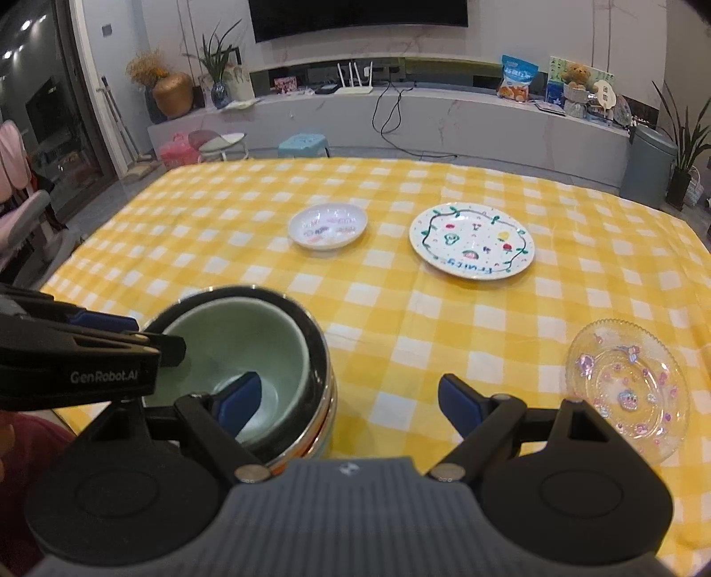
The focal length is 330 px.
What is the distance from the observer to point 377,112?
1.53 meters

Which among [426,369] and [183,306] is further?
[426,369]

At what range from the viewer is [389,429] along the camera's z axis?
23.0 cm

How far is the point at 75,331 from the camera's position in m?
0.10

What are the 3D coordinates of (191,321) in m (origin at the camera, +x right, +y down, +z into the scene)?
(-0.101, 0.014, 0.195)

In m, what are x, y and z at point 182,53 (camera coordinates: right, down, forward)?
(-1.229, -1.798, 1.714)

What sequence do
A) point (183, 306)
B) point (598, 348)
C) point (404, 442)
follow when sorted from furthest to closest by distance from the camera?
1. point (598, 348)
2. point (404, 442)
3. point (183, 306)

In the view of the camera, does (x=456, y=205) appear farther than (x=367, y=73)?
No

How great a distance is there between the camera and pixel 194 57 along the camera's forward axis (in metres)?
1.72

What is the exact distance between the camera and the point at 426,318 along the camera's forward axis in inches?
11.81

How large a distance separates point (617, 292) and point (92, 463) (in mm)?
436

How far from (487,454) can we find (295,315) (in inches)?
5.74

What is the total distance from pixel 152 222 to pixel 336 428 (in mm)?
505

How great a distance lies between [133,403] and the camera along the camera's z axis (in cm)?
8.0

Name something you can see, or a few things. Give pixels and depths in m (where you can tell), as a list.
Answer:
- grey bin [647, 162]
- clear glass plate [629, 386]
- small white patterned dish [328, 226]: 0.420 m
- large white fruit plate [472, 247]: 0.358 m
- yellow checked cloth [400, 320]: 0.303 m
- blue stool [305, 144]: 1.435 m

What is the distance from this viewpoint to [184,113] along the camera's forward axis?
1992mm

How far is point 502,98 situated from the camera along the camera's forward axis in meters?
1.38

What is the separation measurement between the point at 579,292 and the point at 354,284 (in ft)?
0.81
